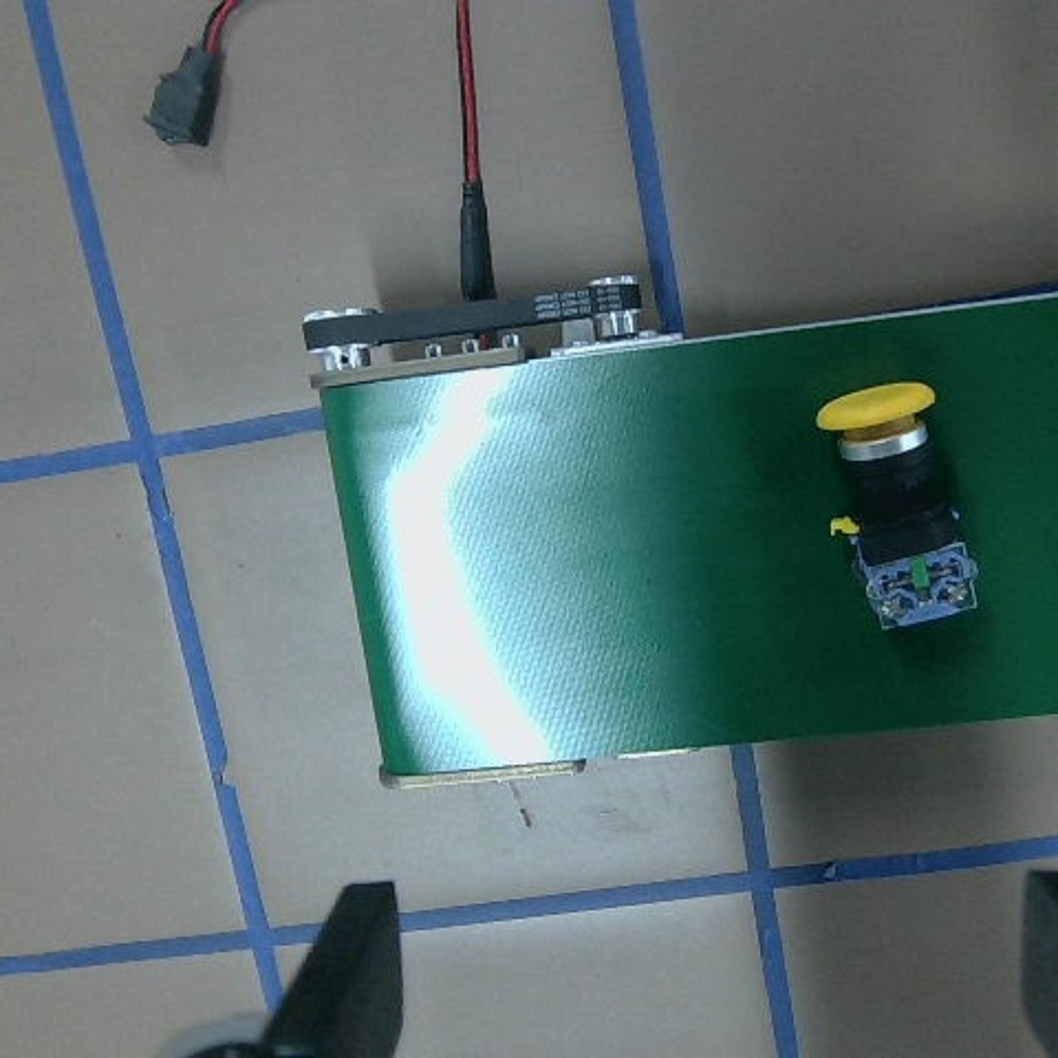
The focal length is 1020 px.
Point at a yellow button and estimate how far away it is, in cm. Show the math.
Location: (865, 408)
Endpoints: (815, 419), (932, 396)
Size in pixels = sqrt((932 - 815)**2 + (419 - 396)**2) = 119 px
Actual size ~ 4.0 cm
Depth = focal length * actual size / size in pixels = 1020 * 4.0 / 119 = 34.3 cm
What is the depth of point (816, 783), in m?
0.459
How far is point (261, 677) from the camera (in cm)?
46.9
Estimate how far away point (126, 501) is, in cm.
45.9
